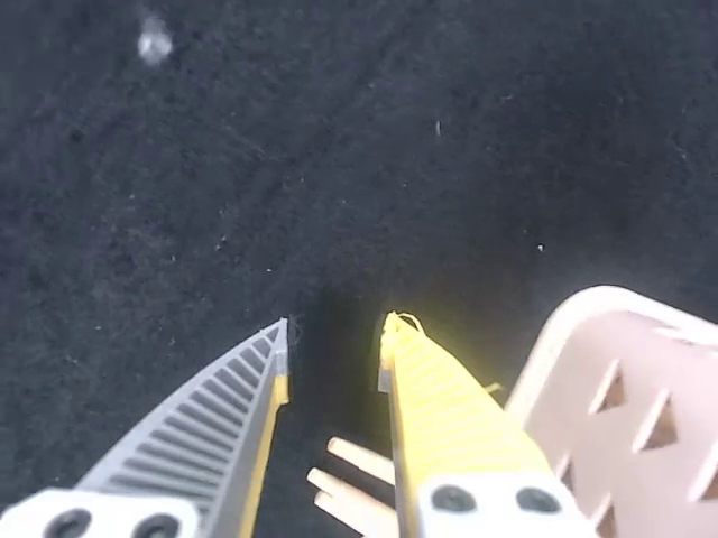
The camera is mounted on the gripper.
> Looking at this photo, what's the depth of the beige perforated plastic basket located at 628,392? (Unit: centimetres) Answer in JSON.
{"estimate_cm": 12.4}
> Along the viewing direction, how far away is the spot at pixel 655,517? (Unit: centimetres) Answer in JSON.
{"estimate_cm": 10.4}
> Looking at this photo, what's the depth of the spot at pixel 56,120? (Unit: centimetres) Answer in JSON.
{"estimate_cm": 11.4}
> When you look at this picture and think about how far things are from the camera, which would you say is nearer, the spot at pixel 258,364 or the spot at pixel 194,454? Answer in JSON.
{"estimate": "spot at pixel 194,454"}
